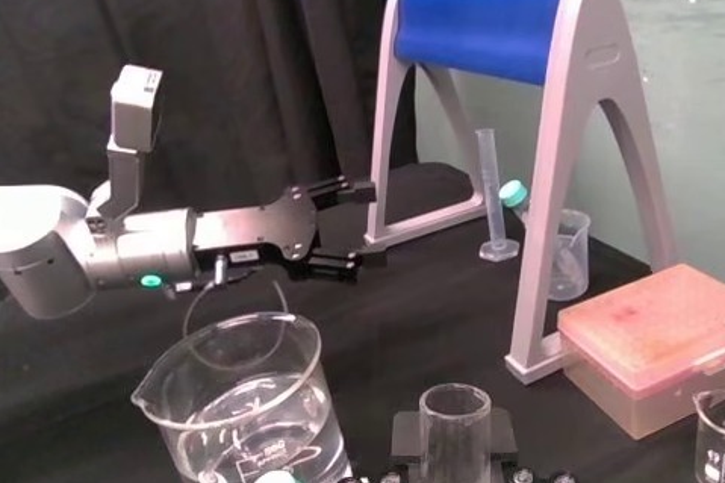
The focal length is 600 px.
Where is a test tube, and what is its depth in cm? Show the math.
Position in the image: (462, 445)
Edges: (421, 467), (489, 467)
Size in pixels = 489 - 421 = 68 px
Real size ≈ 1.7 cm
Depth = focal length · real size / size in pixels = 600 · 1.7 / 68 = 15.0 cm
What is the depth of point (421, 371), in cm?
46.9
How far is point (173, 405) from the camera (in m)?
0.32
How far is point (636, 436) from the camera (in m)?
0.37
